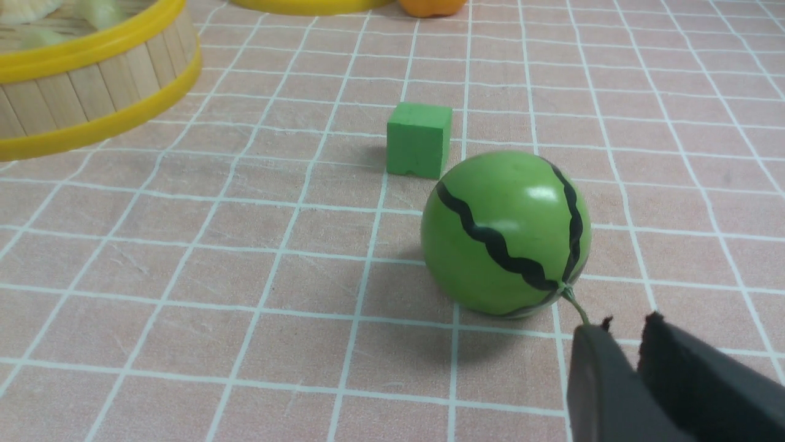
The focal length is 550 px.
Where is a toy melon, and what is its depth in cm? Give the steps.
Position in the image: (506, 233)
Opposite edges: (422, 214), (588, 252)
Apparent size = sqrt((588 - 422)^2 + (252 - 214)^2) = 170 px
Real size ≈ 7.4 cm
Distance from the camera = focal length * real size / apparent size = 550 * 7.4 / 170 = 23.9 cm
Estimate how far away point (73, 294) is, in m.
0.28
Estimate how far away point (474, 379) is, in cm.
24.8
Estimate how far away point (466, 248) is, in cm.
23.0
